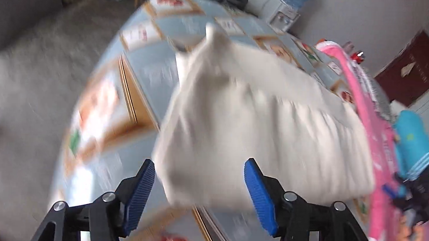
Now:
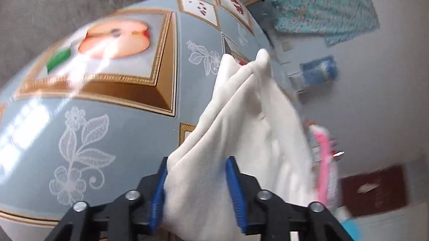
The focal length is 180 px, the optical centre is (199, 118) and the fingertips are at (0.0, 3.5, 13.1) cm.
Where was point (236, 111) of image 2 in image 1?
[192, 101]
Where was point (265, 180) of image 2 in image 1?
[257, 135]
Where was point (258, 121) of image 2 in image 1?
[229, 88]
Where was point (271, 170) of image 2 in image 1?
[263, 122]
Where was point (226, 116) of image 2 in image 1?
[181, 111]
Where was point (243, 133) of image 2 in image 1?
[214, 108]
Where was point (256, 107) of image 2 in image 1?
[220, 79]
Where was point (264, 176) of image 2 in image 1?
[253, 132]
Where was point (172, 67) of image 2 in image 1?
[141, 99]
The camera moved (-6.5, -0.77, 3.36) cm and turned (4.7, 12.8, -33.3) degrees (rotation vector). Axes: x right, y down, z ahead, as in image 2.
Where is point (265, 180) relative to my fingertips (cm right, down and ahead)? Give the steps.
Same point in image 1: (257, 135)
Lens distortion: small
Without the rotation = (257, 135) rotated by (-4.7, -12.8, 33.3) degrees = (195, 166)
Shift in x = 195 - 265 = -70 px
Pixels from centre = 195 - 199 = -4 px
Depth = (focal length * move right - pixels from centre * move ahead) / shift = (180 * (-6.5) - (-4) * 3.36) / (-70) = (-1170 - (-13.44)) / (-70) = -1156.56 / (-70) = 16.5 cm
Right of the camera ~ 6.7 cm
Down from the camera ~ 6.4 cm
From the fingertips = (right, down, depth) - fingertips = (6.7, 6.4, 16.5) - (0.0, 3.5, 13.1) = (6.7, 2.9, 3.4) cm
Would the fingertips close on that exact spot? no
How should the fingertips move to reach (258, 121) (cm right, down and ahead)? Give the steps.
Same point in image 1: (229, 88)
Lens distortion: small
Without the rotation = (229, 88) rotated by (-4.7, -12.8, 33.3) degrees = (198, 112)
Shift in x = 198 - 258 = -60 px
Pixels from centre = 198 - 199 = -1 px
Depth = (focal length * move right - pixels from centre * move ahead) / shift = (180 * (-6.5) - (-1) * 3.36) / (-60) = (-1170 - (-3.36)) / (-60) = -1166.64 / (-60) = 19.4 cm
Right of the camera ~ 6.6 cm
Down from the camera ~ 0.4 cm
From the fingertips = (right, down, depth) - fingertips = (6.6, 0.4, 19.4) - (0.0, 3.5, 13.1) = (6.6, -3.1, 6.3) cm
Would the fingertips close on that exact spot? no
